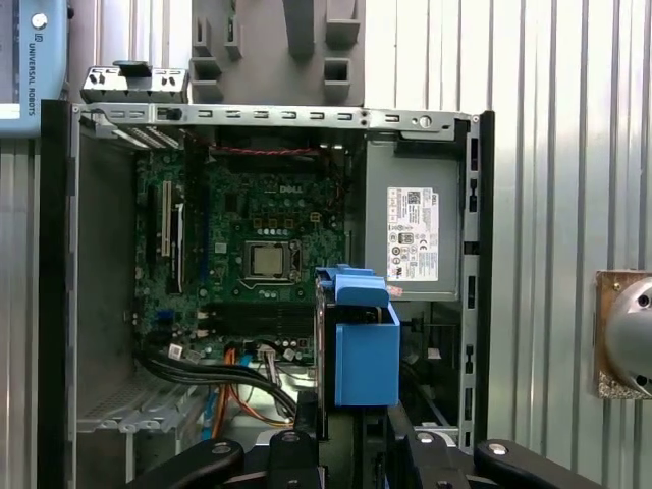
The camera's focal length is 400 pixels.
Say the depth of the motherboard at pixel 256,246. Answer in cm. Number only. 46.8
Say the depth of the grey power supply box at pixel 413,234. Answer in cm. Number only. 33.6
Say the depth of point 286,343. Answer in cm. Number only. 46.4
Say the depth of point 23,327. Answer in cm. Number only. 48.6
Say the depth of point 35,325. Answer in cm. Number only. 48.6
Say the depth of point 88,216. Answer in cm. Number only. 35.8
